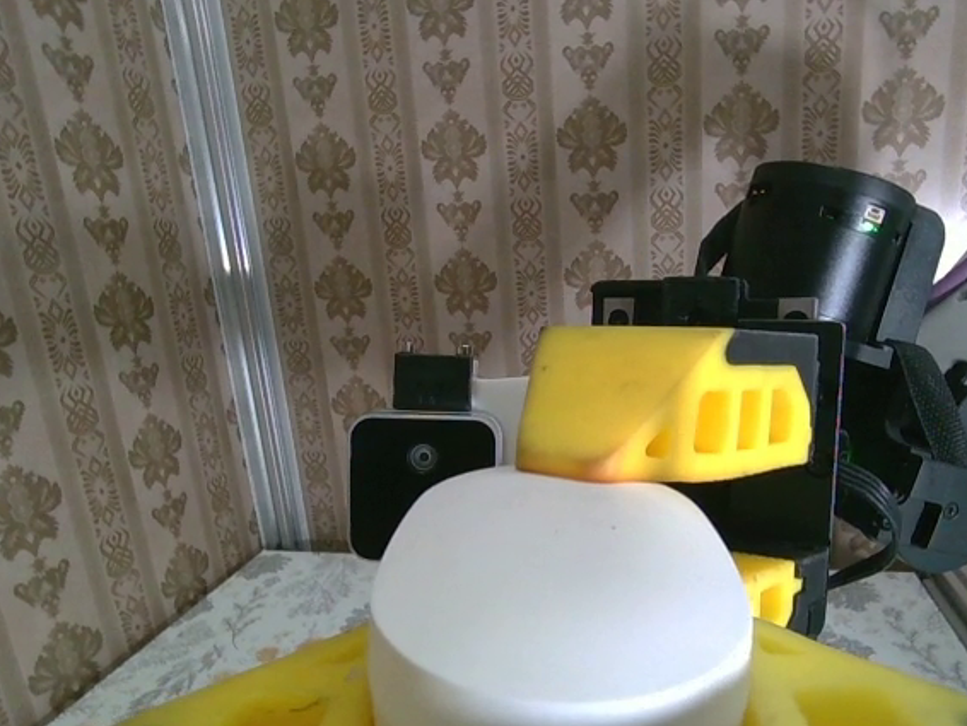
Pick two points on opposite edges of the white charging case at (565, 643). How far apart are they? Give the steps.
Real span ≈ 3.7 cm
Edges: (371, 643), (750, 643)
Apparent span = 750 - 371 = 379 px
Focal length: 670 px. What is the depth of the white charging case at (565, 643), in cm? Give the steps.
Distance from the camera = focal length × real span / apparent span = 670 × 3.7 / 379 = 6.5 cm
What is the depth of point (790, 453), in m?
0.126
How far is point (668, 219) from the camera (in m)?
0.653
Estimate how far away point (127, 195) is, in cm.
60.8
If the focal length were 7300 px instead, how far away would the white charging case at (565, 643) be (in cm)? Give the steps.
Distance from the camera = focal length × real span / apparent span = 7300 × 3.7 / 379 = 71.3 cm
